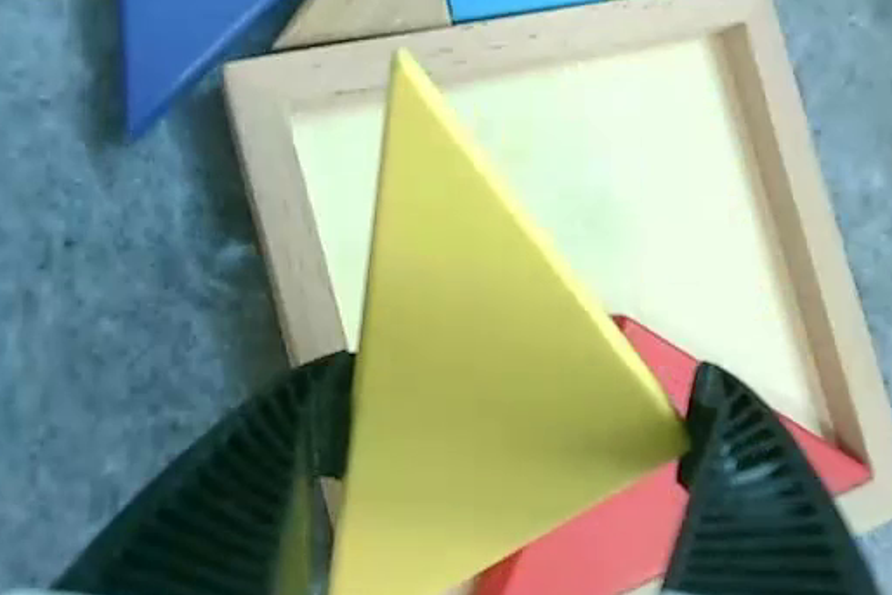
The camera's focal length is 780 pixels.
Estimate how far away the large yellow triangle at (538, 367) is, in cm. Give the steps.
Actual size ≈ 3.9 cm
Opposite edges: (360, 346), (658, 382)
Size in pixels = √((658 − 360)² + (382 − 346)²) = 300 px
Depth = focal length × actual size ÷ size in pixels = 780 × 3.9 ÷ 300 = 10.1 cm
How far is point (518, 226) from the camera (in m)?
0.094
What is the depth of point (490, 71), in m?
0.149
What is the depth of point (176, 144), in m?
0.136
